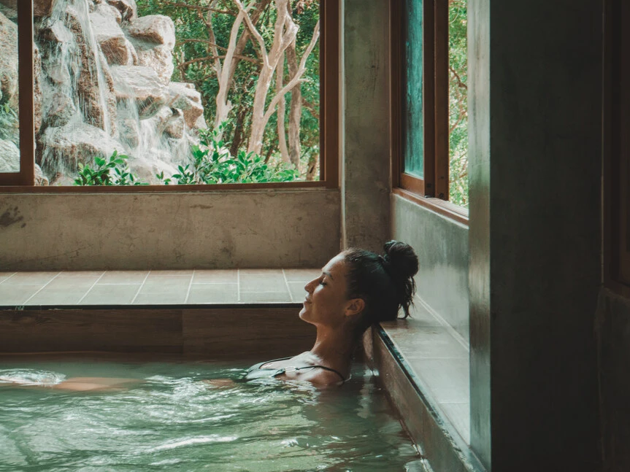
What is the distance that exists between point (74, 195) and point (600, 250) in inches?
182

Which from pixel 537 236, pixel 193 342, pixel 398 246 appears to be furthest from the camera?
pixel 193 342

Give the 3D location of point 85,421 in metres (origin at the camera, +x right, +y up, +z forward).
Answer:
(-0.89, -0.72, 3.31)

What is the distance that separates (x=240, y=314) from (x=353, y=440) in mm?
1675

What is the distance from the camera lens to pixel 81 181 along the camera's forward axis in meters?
6.31

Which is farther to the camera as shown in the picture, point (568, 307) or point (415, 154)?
point (415, 154)

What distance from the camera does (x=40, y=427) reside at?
3.24m

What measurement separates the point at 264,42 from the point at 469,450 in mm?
4666

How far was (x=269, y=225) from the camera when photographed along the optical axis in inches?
243

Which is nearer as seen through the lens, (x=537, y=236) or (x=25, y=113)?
(x=537, y=236)

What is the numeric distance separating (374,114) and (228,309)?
1.82 m

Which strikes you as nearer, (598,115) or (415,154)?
(598,115)

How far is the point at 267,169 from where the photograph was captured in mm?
6530

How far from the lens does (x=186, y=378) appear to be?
4062 mm

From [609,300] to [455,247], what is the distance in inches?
68.9

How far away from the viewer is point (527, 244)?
2099 millimetres

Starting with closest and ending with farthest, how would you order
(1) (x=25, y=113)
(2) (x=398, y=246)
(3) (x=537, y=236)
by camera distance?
(3) (x=537, y=236), (2) (x=398, y=246), (1) (x=25, y=113)

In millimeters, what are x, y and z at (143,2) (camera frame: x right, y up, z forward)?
(-1276, 1738, 6336)

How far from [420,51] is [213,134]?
2.39m

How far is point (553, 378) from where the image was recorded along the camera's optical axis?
7.05ft

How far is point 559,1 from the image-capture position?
206 centimetres

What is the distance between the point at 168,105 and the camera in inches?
262

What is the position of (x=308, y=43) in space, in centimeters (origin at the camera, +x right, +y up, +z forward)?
(-5, 145, 643)
